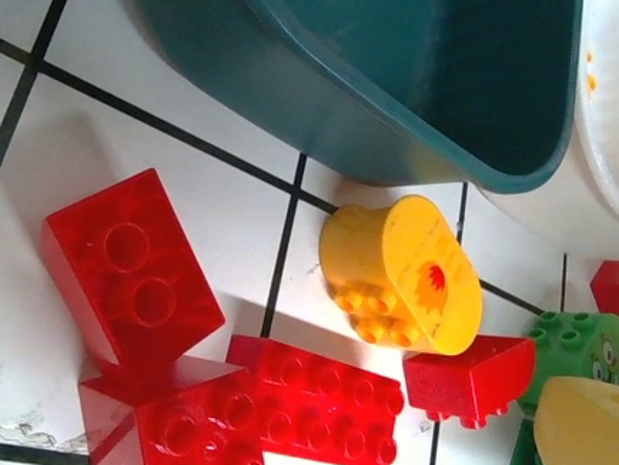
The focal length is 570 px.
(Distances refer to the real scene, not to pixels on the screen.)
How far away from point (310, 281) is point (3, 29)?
130 mm

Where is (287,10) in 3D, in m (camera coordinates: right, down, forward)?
(-0.005, -0.050, 0.124)

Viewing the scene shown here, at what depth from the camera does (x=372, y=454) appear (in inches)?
7.65

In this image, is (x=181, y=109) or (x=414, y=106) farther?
(x=414, y=106)

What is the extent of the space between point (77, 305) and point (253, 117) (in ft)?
0.272

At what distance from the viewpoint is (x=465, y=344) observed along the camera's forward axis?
0.711 ft

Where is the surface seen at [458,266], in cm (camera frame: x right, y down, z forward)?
(5.5, 1.2, 21.8)

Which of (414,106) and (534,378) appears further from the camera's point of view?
(534,378)

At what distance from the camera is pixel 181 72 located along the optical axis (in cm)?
17.4

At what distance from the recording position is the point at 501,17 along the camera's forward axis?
24.6 centimetres

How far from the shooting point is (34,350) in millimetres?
144

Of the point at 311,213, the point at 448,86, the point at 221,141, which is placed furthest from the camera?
the point at 448,86

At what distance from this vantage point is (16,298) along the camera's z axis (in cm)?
14.1

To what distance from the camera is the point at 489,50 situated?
24.3cm

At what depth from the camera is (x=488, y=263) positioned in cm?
28.8

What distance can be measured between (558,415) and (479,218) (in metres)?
0.200

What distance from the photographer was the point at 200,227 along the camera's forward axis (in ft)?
0.592

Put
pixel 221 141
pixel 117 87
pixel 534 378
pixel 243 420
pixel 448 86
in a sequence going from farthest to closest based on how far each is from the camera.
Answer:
pixel 534 378 > pixel 448 86 > pixel 221 141 > pixel 117 87 > pixel 243 420

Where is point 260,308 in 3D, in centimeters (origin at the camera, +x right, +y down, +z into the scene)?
(-1.7, 2.6, 19.4)

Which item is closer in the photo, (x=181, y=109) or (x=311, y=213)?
(x=181, y=109)

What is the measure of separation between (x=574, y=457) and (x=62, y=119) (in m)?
0.142

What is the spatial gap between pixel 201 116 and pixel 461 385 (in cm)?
13.8

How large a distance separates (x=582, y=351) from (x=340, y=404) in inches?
5.76
